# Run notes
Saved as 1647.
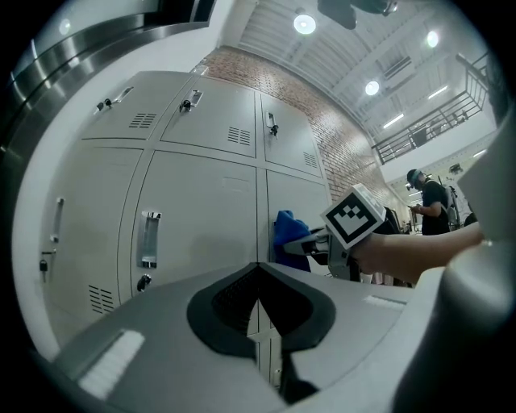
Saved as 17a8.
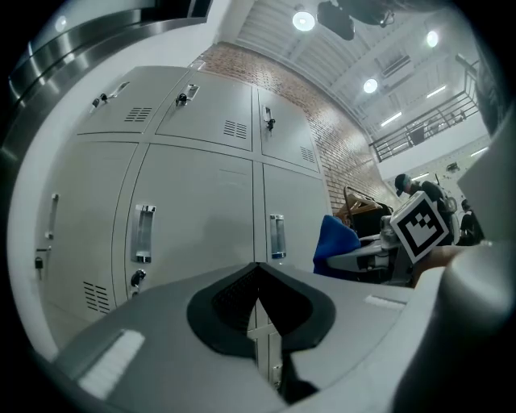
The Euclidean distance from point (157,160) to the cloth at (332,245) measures thirty-eight centimetres.
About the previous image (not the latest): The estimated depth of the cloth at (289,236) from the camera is twenty-four centimetres.
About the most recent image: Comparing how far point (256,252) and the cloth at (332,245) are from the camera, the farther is point (256,252).
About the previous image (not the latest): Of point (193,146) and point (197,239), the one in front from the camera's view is point (197,239).
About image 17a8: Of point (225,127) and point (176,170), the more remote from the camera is point (225,127).
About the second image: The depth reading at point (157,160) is twenty-one centimetres.
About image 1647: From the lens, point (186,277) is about nineteen centimetres away.
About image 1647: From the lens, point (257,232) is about twenty-eight centimetres away.
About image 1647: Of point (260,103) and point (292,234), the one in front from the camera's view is point (292,234).
